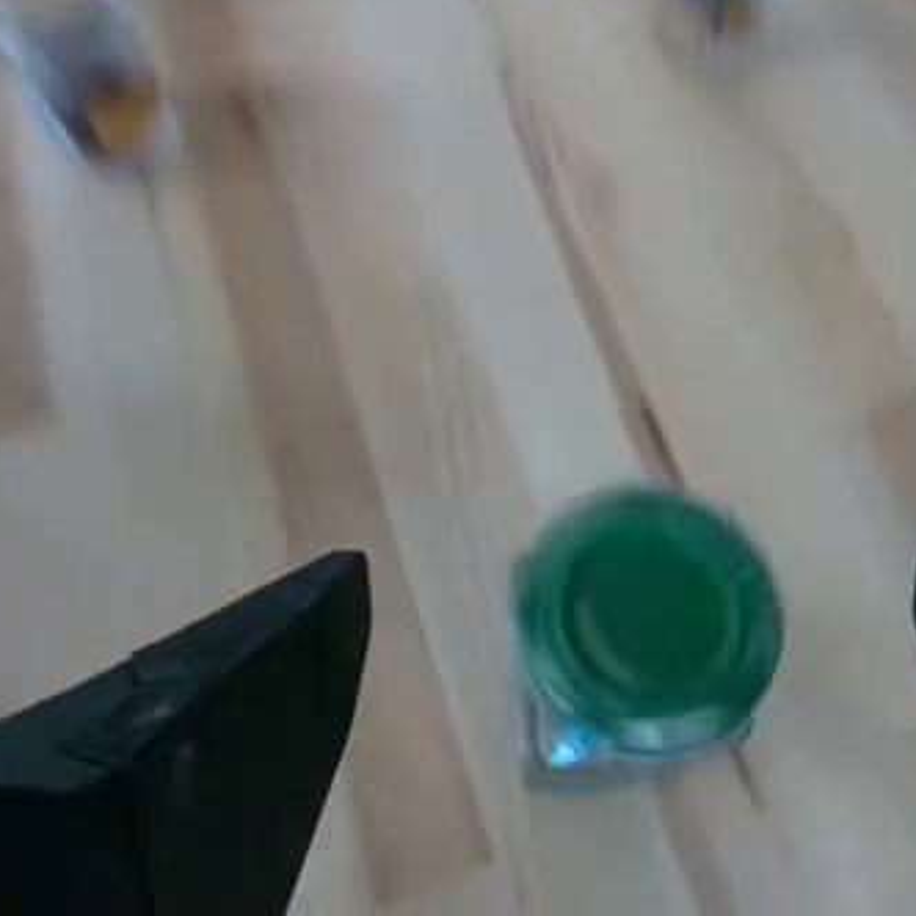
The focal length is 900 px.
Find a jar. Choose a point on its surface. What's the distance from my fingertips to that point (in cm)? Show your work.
Where the fingertips would meet: pixel (641, 583), depth: about 11.0 cm
Jar: pixel (641, 611), depth: about 14.6 cm
Forward = object depth - fingertip depth = 14.6 - 11.0 = 3.6 cm
Right of the fingertips: about 0.4 cm
Down from the fingertips: about 1.1 cm
Straight-line distance = sqrt(forward^2 + right^2 + down^2) = sqrt(3.6^2 + 0.4^2 + 1.1^2) = 3.8 cm
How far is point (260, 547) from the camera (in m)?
0.258
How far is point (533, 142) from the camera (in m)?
0.327
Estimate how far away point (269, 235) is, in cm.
30.3
